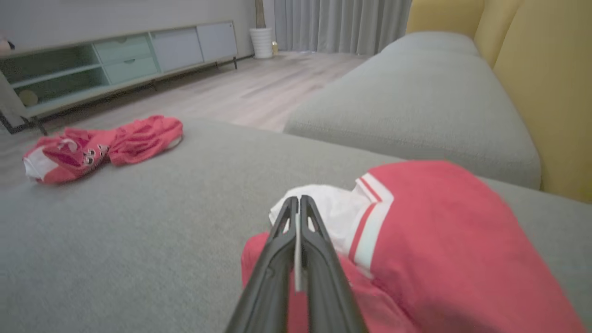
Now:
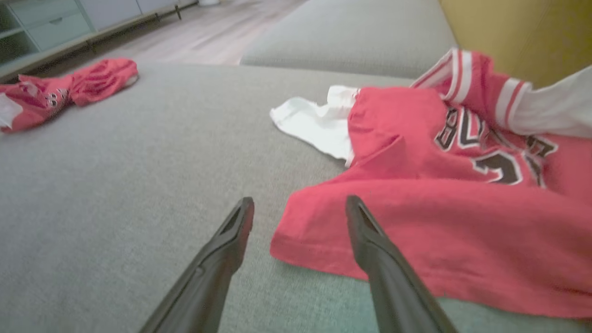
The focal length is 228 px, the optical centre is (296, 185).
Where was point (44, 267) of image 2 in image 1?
out of view
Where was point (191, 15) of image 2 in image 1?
[246, 65]
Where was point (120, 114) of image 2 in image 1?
[151, 187]
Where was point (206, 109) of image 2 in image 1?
[244, 198]
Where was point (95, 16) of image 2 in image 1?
[163, 61]
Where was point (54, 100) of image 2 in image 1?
[92, 157]
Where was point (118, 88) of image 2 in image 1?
[158, 151]
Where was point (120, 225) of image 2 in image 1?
out of view
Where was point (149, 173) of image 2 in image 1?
[159, 289]
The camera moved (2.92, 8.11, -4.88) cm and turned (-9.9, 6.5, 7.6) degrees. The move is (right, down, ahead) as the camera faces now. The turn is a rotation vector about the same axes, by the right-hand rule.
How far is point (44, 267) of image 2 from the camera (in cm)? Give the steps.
Same point in image 1: out of view, so can't triangulate
Estimated depth: about 18.2 cm
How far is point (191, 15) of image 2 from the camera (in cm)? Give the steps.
Same point in image 1: (246, 65)
Lens distortion: small
Corrected for the turn = (246, 65) rotated by (9.9, -6.5, -7.6) degrees = (189, 14)
Shift in x = 189 - 191 = -2 px, too small to triangulate
Estimated depth: about 257.2 cm
